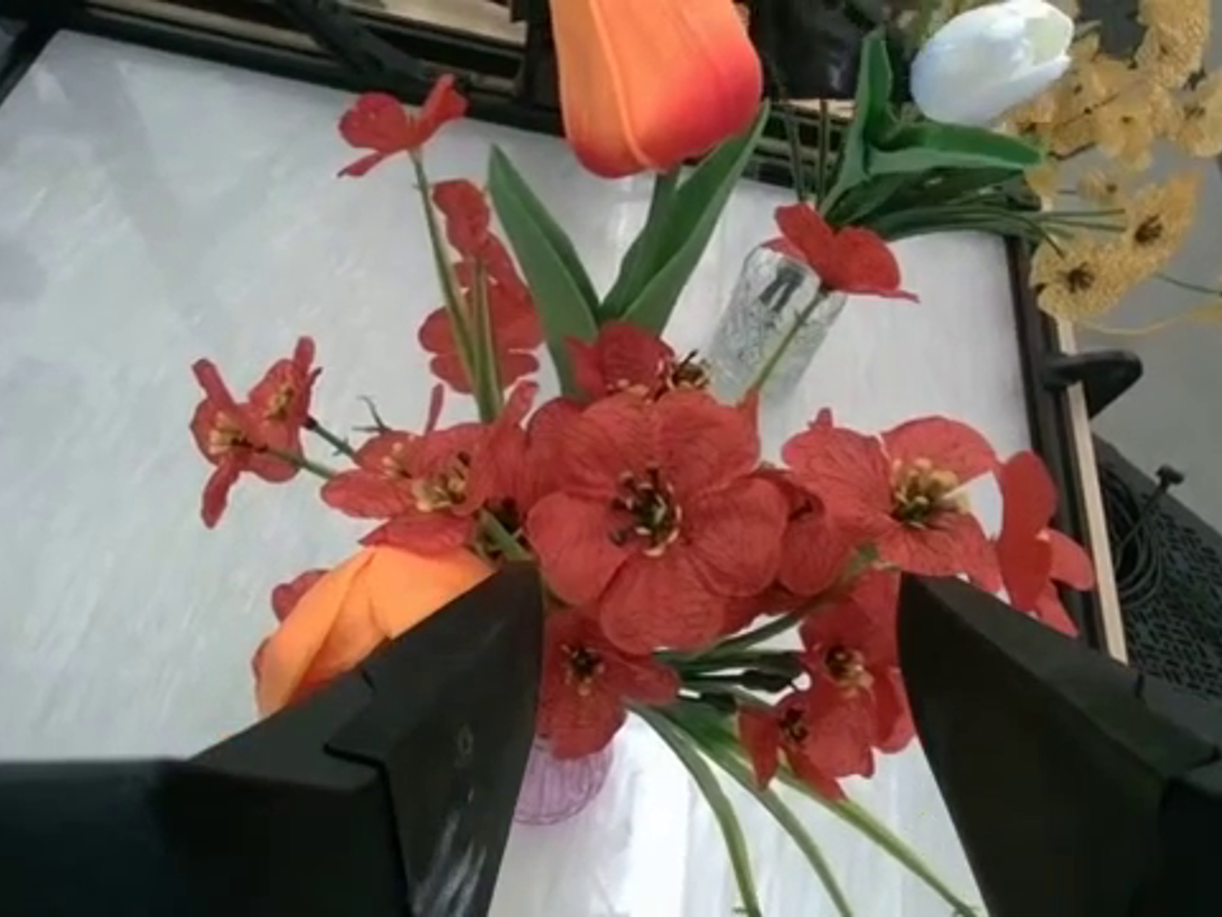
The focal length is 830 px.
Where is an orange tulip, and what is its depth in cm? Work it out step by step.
Position in the image: (655, 54)
Edges: (560, 91), (759, 69)
Size in pixels = sqrt((759 - 560)^2 + (91 - 69)^2) = 200 px
True size: about 3.5 cm
Depth = focal length * true size / size in pixels = 830 * 3.5 / 200 = 14.5 cm
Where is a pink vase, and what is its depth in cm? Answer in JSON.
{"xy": [561, 790], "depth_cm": 37.4}
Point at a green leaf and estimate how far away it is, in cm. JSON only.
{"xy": [553, 271], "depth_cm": 17.1}
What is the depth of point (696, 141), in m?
0.144
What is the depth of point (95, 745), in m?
0.376
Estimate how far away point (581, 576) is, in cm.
12.0
